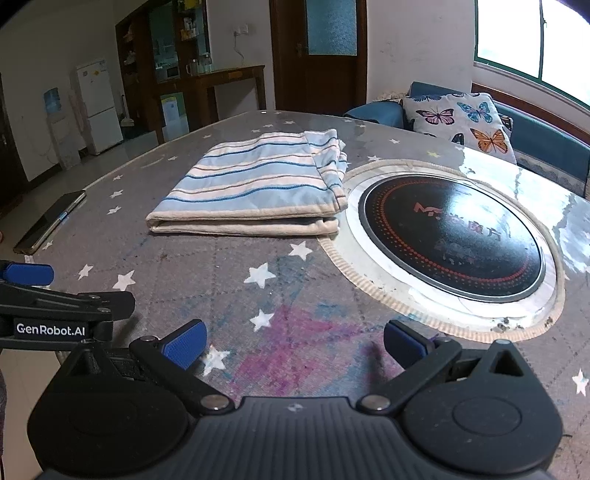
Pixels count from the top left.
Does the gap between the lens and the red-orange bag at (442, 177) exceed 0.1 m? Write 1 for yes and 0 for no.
no red-orange bag in view
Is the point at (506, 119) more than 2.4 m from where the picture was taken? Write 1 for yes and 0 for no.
0
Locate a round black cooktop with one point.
(452, 236)
